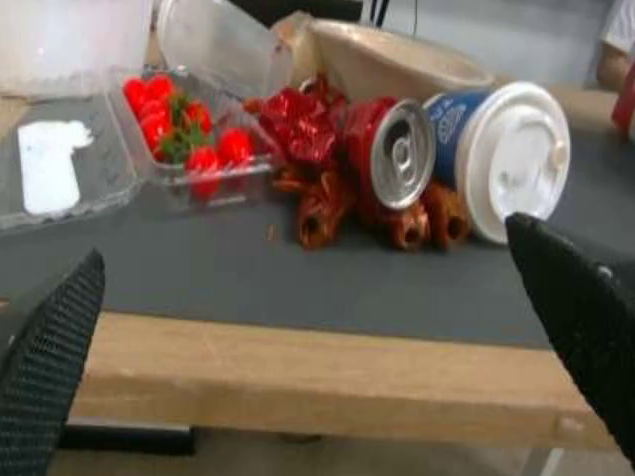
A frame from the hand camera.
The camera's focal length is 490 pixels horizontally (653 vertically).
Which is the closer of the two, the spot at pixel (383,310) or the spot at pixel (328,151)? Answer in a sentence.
The spot at pixel (383,310) is closer to the camera.

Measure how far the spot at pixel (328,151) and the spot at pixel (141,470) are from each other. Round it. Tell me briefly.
About 87 centimetres, straight-line.

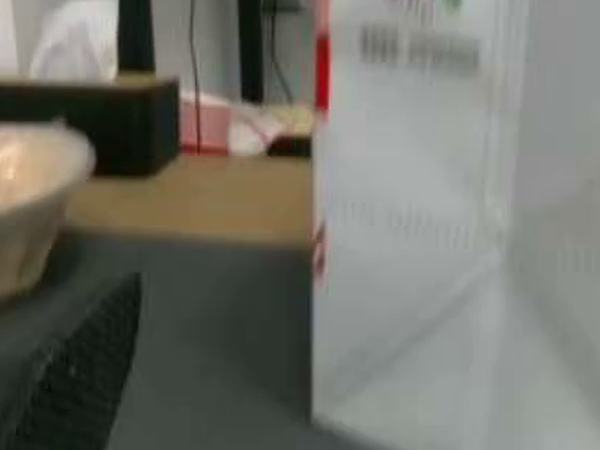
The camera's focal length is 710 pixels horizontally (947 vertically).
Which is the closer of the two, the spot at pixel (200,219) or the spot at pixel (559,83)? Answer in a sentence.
The spot at pixel (559,83) is closer to the camera.

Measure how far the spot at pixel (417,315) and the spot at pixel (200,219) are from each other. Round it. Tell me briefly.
About 36 centimetres, straight-line.

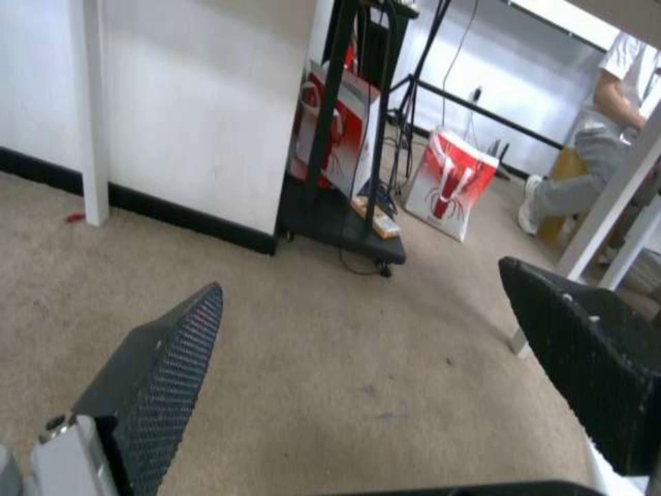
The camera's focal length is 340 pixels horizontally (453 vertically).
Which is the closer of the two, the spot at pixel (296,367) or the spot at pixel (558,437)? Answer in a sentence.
The spot at pixel (296,367) is closer to the camera.

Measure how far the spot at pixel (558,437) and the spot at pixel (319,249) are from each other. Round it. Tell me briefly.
About 72 centimetres, straight-line.

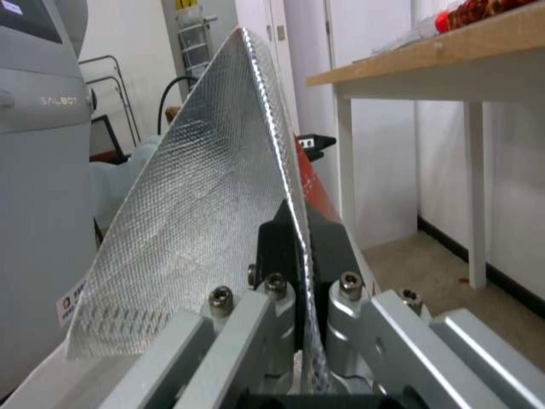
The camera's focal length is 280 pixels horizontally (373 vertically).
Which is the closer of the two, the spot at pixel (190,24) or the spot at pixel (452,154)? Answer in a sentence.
The spot at pixel (452,154) is closer to the camera.

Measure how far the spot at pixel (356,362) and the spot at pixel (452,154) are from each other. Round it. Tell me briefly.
About 130 centimetres, straight-line.

